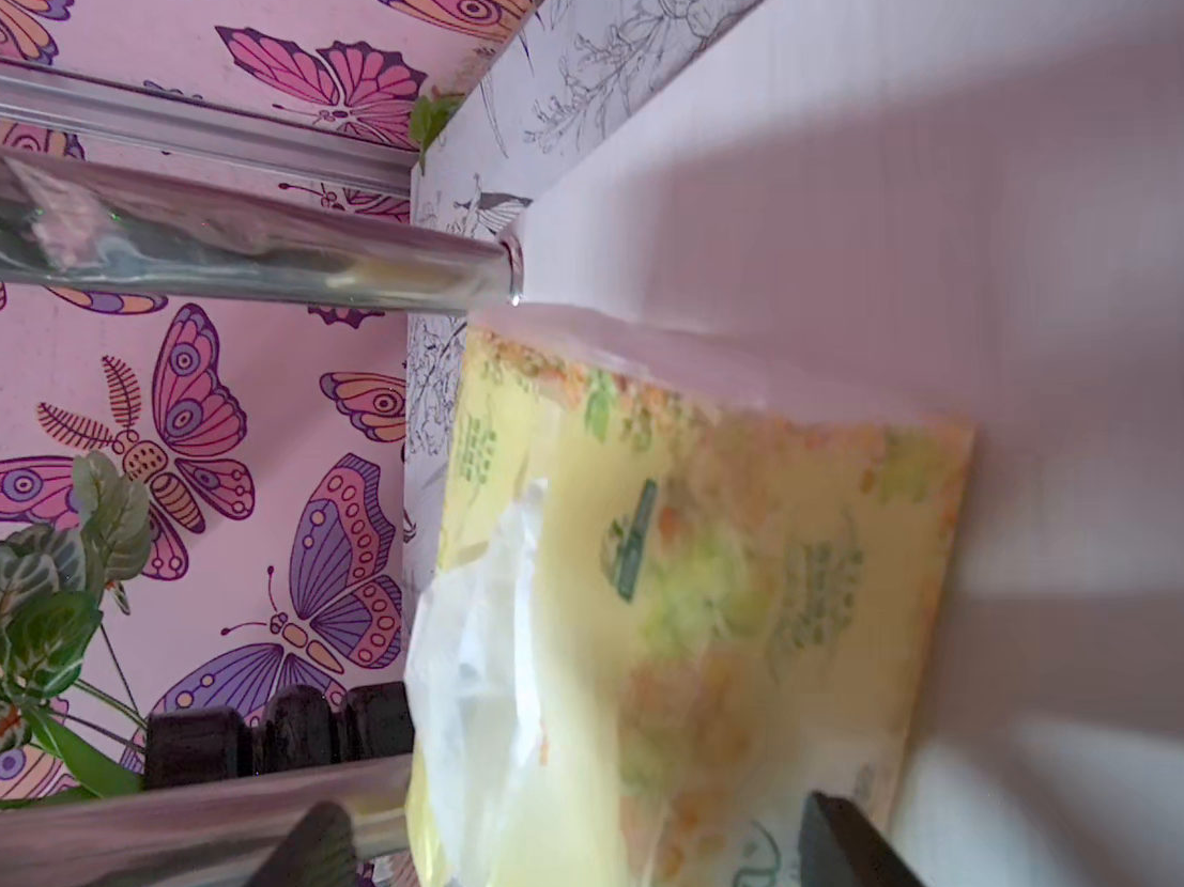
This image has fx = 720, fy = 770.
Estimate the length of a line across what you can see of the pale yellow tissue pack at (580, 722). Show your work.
Physical span ≈ 9.1 cm
Edges: (411, 689), (895, 785)
Span in pixels = sqrt((895 - 411)^2 + (785 - 689)^2) = 493 px
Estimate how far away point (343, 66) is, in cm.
54.4
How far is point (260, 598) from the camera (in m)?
0.638
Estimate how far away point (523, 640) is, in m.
0.120
